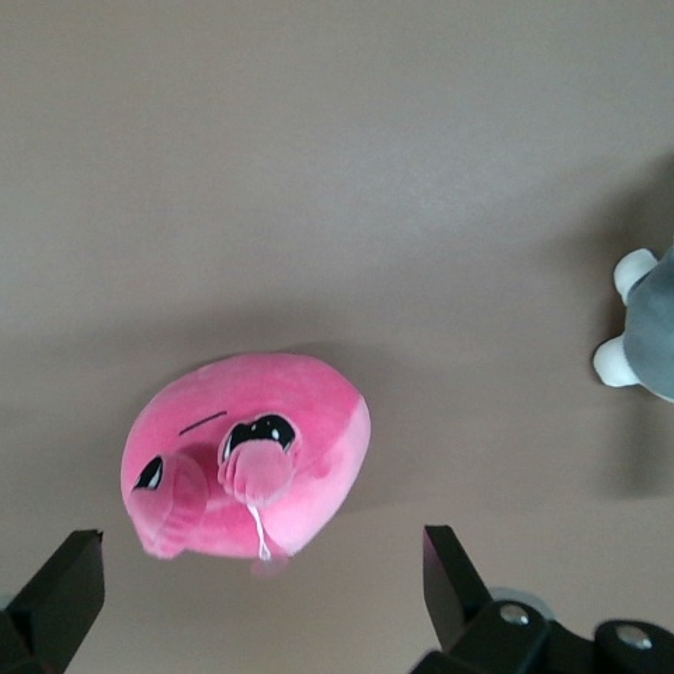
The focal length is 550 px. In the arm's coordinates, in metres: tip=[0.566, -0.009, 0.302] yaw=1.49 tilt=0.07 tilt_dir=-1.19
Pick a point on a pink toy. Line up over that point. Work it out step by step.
Pink toy: pixel (245, 455)
Going straight down, the gripper lands at: (301, 380)
Offset right in the picture ≈ -0.025 m
Offset up in the picture ≈ -0.021 m
Picture right, in the arm's axes = (cos(yaw), sin(yaw)) = (cos(1.49), sin(1.49)) = (0.081, 0.997)
Picture up, in the arm's axes = (-sin(yaw), cos(yaw)) = (-0.997, 0.081)
Move = offset right * picture right + offset up * picture up = -0.025 * (0.081, 0.997) + (-0.021) * (-0.997, 0.081) = (0.019, -0.027) m
Goal = tip + move = (0.566, -0.009) + (0.019, -0.027) = (0.585, -0.036) m
Length of the move = sqrt(0.019^2 + (-0.027)^2) = 0.033 m
Already lined up (within 0.02 m)? 0.033 >= 0.02, so no
